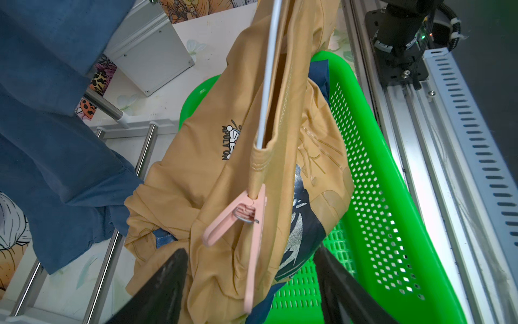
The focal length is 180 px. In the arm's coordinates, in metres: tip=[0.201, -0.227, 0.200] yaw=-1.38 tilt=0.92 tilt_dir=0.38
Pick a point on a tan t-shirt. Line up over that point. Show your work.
Tan t-shirt: pixel (196, 182)
Going straight down, the gripper lands at: (270, 255)
Gap right in the image ≈ -0.094 m
Gap up in the image ≈ 0.073 m
Image right, in the arm's axes = (cos(yaw), sin(yaw)) = (cos(-1.38), sin(-1.38)) = (0.190, -0.982)
Image up, in the arm's axes = (-sin(yaw), cos(yaw)) = (0.982, 0.190)
Move = gap right · image right + gap up · image up = -0.094 · (0.190, -0.982) + 0.073 · (0.982, 0.190) = (0.054, 0.106) m
New position = tip + move = (0.201, -0.227) + (0.054, 0.106) = (0.255, -0.121) m
Distance to move = √(0.054² + 0.106²) = 0.119 m
Lined up to begin with (within 0.02 m)? 0.119 ≥ 0.02, so no
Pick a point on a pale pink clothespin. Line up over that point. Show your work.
Pale pink clothespin: pixel (243, 216)
Going straight down, the gripper lands at: (270, 255)
Gap right in the image ≈ -0.013 m
Gap up in the image ≈ 0.024 m
Image right, in the arm's axes = (cos(yaw), sin(yaw)) = (cos(-1.38), sin(-1.38)) = (0.190, -0.982)
Image up, in the arm's axes = (-sin(yaw), cos(yaw)) = (0.982, 0.190)
Move = gap right · image right + gap up · image up = -0.013 · (0.190, -0.982) + 0.024 · (0.982, 0.190) = (0.021, 0.017) m
New position = tip + move = (0.201, -0.227) + (0.021, 0.017) = (0.222, -0.210) m
Distance to move = √(0.021² + 0.017²) = 0.027 m
Lined up to begin with (within 0.02 m)? 0.027 ≥ 0.02, so no
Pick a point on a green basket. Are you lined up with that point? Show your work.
Green basket: pixel (392, 210)
Going straight down, the gripper lands at: (270, 255)
Gap right in the image ≈ 0.117 m
Gap up in the image ≈ 0.036 m
Image right, in the arm's axes = (cos(yaw), sin(yaw)) = (cos(-1.38), sin(-1.38)) = (0.190, -0.982)
Image up, in the arm's axes = (-sin(yaw), cos(yaw)) = (0.982, 0.190)
Move = gap right · image right + gap up · image up = 0.117 · (0.190, -0.982) + 0.036 · (0.982, 0.190) = (0.058, -0.108) m
New position = tip + move = (0.201, -0.227) + (0.058, -0.108) = (0.259, -0.335) m
Distance to move = √(0.058² + (-0.108)²) = 0.123 m
Lined up (within 0.02 m)? 0.123 ≥ 0.02, so no
